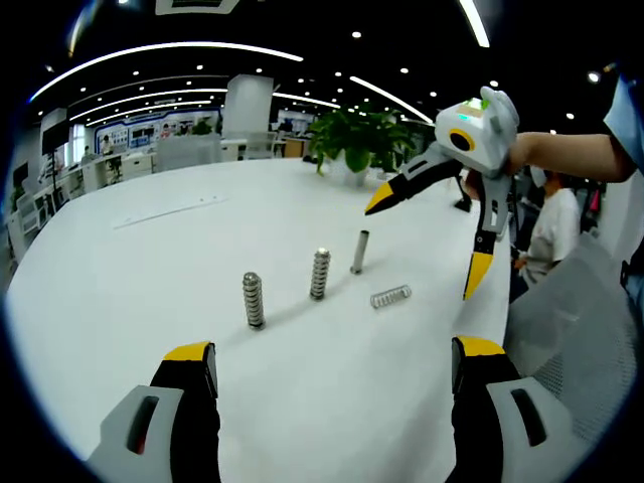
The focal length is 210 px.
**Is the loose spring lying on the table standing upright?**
No, it's on its side.

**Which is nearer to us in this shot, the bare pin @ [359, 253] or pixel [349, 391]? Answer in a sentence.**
Between the bare pin @ [359, 253] and pixel [349, 391], the one closer to the camera is pixel [349, 391].

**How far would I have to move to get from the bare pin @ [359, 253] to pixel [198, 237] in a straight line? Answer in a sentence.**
A string stretched from the bare pin @ [359, 253] to pixel [198, 237] would measure 25.5 centimeters.

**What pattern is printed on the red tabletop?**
The tabletop is plain white, not red.

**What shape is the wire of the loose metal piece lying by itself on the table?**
A coil, or helix

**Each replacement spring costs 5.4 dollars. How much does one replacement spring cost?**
One replacement spring costs 5.4 dollars.

